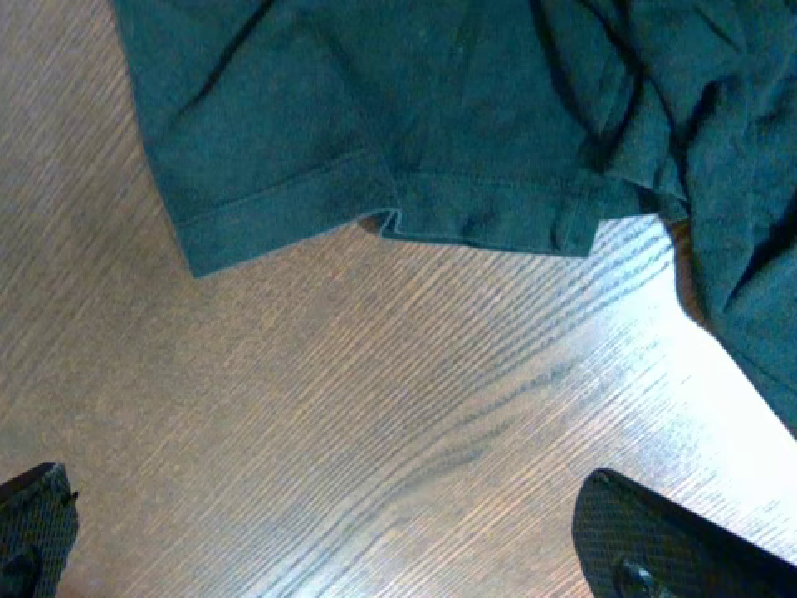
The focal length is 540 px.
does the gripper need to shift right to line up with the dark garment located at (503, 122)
Yes

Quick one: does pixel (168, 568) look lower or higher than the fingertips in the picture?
Lower

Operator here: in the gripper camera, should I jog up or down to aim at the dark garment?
up

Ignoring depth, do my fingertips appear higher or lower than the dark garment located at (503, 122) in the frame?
Lower

